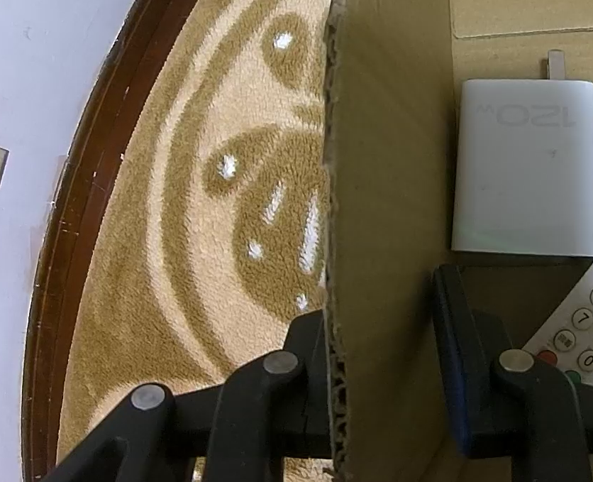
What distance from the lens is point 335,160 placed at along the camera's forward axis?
7.1 centimetres

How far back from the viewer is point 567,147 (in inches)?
4.72

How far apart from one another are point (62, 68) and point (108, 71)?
12.1 cm

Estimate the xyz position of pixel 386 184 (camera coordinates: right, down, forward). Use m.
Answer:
(0.019, -0.012, 0.092)

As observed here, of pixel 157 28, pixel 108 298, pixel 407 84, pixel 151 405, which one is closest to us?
pixel 151 405

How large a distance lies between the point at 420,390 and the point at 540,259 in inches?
2.46

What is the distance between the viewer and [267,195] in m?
0.219

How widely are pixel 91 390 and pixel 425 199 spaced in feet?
0.898

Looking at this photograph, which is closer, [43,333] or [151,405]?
[151,405]

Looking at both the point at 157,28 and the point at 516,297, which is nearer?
the point at 516,297

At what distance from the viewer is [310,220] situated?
0.676ft

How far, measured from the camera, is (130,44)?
2.964 feet

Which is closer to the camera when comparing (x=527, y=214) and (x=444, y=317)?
(x=444, y=317)

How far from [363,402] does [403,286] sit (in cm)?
3.2

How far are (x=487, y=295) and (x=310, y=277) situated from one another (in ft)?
0.273

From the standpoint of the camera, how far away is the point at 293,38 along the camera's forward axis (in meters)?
0.222

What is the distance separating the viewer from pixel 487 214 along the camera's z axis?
13.2cm

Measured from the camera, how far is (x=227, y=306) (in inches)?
8.95

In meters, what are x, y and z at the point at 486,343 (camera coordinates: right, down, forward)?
(0.038, 0.023, 0.084)

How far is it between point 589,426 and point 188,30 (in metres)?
0.304

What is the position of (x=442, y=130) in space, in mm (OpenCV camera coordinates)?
(49, -37, 138)

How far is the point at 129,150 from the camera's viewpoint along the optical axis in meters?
0.285

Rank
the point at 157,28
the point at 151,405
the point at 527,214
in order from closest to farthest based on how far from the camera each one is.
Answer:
the point at 151,405
the point at 527,214
the point at 157,28
